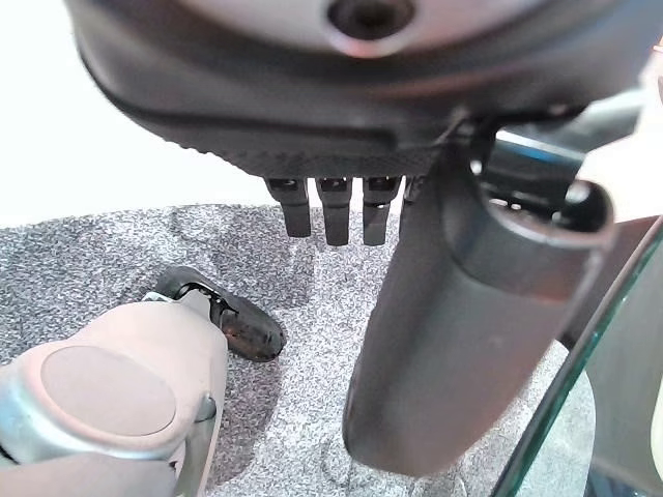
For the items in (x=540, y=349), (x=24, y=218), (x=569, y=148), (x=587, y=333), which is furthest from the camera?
(x=24, y=218)

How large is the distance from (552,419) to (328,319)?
378 mm

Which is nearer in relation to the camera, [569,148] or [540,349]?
[569,148]

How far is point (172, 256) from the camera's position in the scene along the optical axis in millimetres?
483

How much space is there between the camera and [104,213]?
46.2 cm

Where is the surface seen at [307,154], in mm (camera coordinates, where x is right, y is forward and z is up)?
(-9, 70, 24)

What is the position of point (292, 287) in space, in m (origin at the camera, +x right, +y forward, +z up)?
(-0.088, 0.526, -0.044)

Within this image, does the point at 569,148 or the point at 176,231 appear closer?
the point at 569,148

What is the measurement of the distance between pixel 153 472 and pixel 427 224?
158mm

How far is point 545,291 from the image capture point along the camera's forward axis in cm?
6.2

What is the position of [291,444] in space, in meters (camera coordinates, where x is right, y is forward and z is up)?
(-0.085, 0.499, -0.291)

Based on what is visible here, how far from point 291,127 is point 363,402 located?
3.74 inches

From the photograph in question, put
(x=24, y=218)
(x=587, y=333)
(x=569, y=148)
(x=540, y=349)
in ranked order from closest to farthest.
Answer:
(x=569, y=148) → (x=540, y=349) → (x=587, y=333) → (x=24, y=218)

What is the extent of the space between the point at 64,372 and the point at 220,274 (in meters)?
0.372

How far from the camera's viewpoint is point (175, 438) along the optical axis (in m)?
0.152

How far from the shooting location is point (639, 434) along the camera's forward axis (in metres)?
0.217

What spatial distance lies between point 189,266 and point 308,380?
0.263m

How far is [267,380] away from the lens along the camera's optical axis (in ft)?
1.653

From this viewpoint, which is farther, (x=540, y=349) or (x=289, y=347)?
(x=289, y=347)

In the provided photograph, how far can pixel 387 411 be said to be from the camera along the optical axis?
102mm

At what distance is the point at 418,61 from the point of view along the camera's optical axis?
0.151ft

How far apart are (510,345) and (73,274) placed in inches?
22.12

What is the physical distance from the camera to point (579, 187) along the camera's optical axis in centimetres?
6.4
